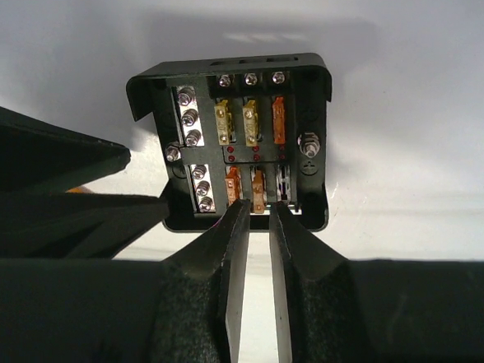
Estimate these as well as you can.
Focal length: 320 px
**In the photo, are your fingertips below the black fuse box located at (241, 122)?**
yes

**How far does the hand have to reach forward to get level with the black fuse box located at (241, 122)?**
roughly 3.5 cm

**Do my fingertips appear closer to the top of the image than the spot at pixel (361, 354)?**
yes

